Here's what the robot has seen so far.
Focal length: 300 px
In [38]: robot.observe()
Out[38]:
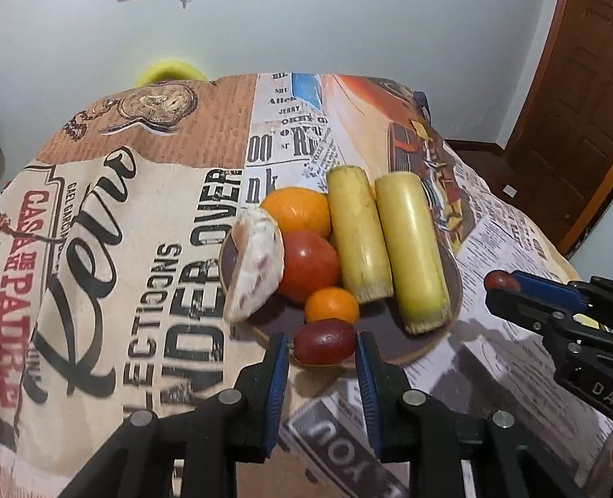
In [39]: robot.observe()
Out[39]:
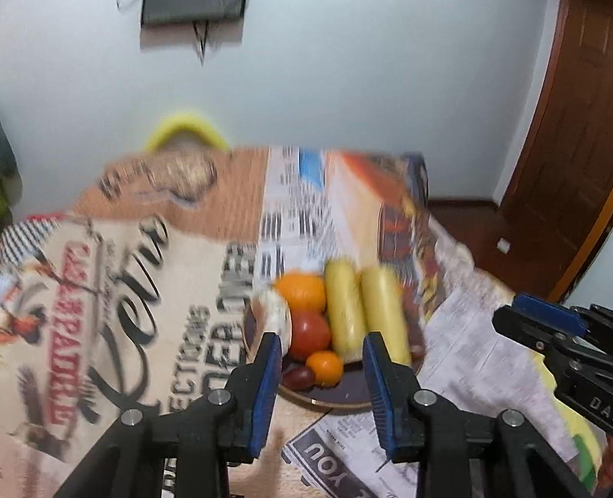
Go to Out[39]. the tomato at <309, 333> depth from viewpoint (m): 0.258
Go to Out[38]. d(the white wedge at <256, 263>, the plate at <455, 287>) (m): 0.158
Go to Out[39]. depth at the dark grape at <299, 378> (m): 0.232
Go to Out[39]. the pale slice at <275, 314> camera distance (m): 0.247
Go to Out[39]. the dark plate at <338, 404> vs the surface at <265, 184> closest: dark plate at <338, 404>
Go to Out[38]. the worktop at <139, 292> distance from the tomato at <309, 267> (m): 0.136
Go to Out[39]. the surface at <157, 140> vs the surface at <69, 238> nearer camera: surface at <69, 238>
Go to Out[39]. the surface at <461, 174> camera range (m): 1.746
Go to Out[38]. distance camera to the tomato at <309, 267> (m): 0.188
